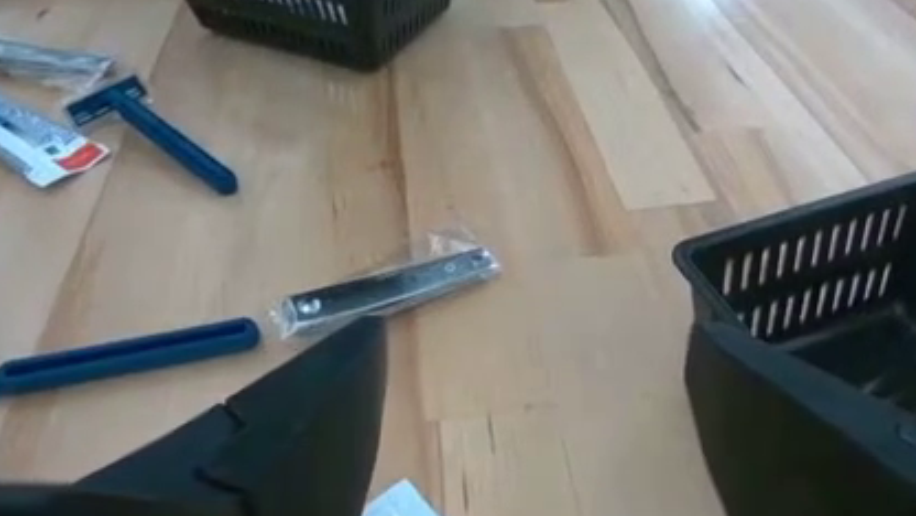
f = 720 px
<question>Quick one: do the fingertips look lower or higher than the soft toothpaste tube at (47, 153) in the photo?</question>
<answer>lower</answer>
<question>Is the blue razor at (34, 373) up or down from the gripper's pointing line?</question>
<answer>down</answer>
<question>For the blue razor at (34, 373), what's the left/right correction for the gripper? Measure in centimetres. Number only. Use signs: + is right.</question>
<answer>-16.3</answer>
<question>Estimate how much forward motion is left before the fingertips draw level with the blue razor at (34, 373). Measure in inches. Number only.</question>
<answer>4.4</answer>
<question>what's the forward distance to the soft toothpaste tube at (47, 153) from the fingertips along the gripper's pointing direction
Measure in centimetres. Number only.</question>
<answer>22.8</answer>
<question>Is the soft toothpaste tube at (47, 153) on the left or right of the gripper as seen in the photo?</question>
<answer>left</answer>
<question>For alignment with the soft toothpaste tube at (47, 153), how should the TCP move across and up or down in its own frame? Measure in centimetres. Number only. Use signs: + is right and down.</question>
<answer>[-21.7, 3.2]</answer>
